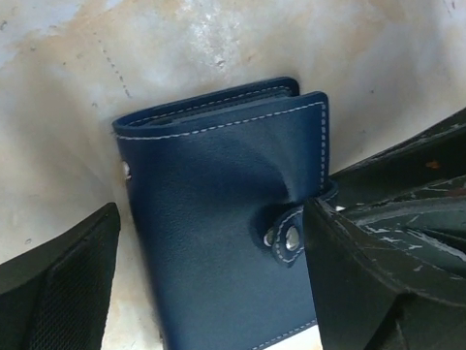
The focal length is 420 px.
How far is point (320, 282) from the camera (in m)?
0.123
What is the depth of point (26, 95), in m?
0.131
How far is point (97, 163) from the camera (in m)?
0.146
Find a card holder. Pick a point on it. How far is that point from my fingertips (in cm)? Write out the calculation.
Where the fingertips would meet: at (213, 209), depth ≈ 14.9 cm
Card holder: at (225, 150), depth ≈ 13.9 cm
Forward = object depth - fingertip depth = 13.9 - 14.9 = -1.0 cm
Right of the fingertips ≈ 0.4 cm
Down from the fingertips ≈ -2.1 cm
Straight-line distance = sqrt(forward^2 + right^2 + down^2) = sqrt((-1.0)^2 + 0.4^2 + (-2.1)^2) = 2.4 cm
